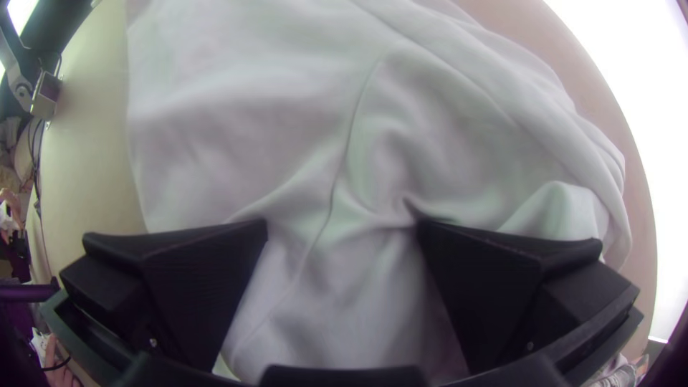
[request] Pixel (x=221, y=64) — depth? No need to be exact. Use a full sentence.
[reply] The depth of pixel (x=221, y=64) is 13 cm.
[request] Please tell me the depth of pixel (x=246, y=233) as seen from the camera. No need to be exact. Use a full sentence.
[reply] Relative to the camera, pixel (x=246, y=233) sits at a depth of 9 cm.
[request] Distance from camera to pixel (x=385, y=333): does it exceed 4 cm? Write 1 for yes and 0 for no.
[reply] 1
[request] need distance pixel (x=304, y=254) to pixel (x=385, y=333)
No need to be exact. Use a full sentence.
[reply] Pixel (x=304, y=254) and pixel (x=385, y=333) are 5 cm apart.
[request] Checking: how far is pixel (x=246, y=233) from pixel (x=515, y=78)? No need to be exact. Use a full sentence.
[reply] The Euclidean distance from pixel (x=246, y=233) to pixel (x=515, y=78) measures 15 cm.
